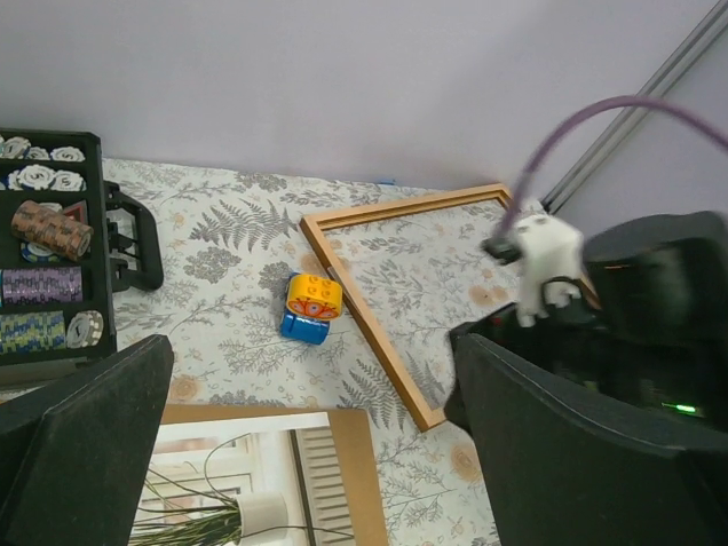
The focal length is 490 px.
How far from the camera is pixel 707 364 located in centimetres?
26.2

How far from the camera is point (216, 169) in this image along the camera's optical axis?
28.60 inches

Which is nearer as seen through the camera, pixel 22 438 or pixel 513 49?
pixel 22 438

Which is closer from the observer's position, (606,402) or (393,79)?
(606,402)

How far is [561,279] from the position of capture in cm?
34.7

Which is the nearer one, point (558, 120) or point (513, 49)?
point (513, 49)

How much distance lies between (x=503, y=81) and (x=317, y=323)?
465mm

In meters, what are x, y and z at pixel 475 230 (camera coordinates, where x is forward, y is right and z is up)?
(0.859, 0.188, 0.072)

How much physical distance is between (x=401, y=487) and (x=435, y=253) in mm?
371

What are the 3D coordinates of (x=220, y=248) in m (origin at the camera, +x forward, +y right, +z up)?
(0.638, -0.191, 0.032)

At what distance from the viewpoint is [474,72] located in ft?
2.373

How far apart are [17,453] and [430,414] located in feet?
1.782

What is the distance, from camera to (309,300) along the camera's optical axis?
0.553 m

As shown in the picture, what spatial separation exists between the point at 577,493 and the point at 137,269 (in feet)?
1.862

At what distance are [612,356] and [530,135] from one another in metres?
0.640

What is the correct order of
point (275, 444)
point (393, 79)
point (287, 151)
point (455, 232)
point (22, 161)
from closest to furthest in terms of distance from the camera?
point (275, 444) → point (22, 161) → point (393, 79) → point (287, 151) → point (455, 232)

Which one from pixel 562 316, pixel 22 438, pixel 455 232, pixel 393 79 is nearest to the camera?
pixel 22 438

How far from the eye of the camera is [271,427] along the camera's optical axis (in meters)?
0.512

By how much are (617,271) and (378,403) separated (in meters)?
0.373

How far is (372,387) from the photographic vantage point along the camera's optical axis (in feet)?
1.945

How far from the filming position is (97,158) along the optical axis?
58.9 cm

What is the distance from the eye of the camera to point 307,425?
52.9 cm

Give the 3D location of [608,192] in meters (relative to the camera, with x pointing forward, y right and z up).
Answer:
(0.929, 0.441, 0.145)
